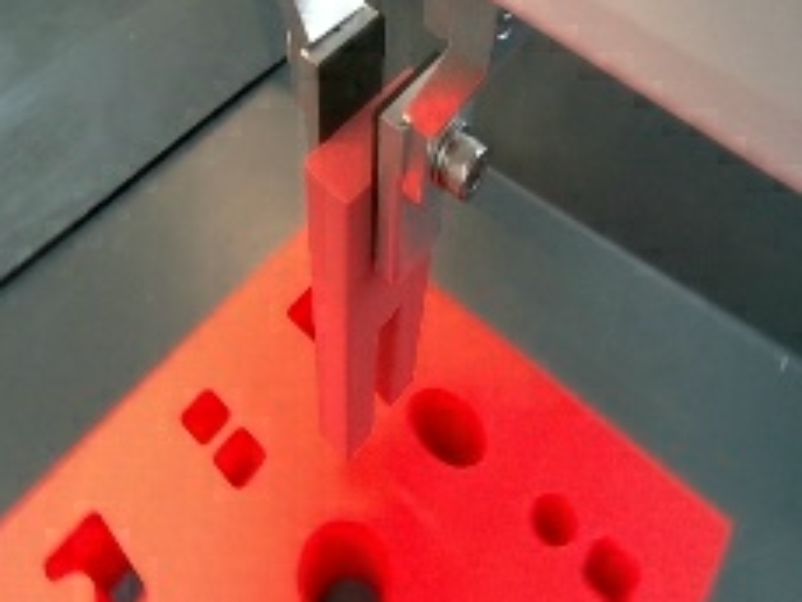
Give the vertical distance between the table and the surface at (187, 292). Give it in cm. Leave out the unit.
0.0
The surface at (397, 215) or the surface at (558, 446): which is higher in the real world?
surface at (397, 215)
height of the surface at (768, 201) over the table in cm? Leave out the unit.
6.1
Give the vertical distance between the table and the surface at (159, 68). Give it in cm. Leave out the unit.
3.4
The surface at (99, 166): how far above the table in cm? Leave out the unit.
1.6
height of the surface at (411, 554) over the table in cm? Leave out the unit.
4.9
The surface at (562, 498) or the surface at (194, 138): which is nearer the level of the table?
surface at (194, 138)
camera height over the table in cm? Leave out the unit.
26.3
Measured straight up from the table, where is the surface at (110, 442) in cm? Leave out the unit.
4.7
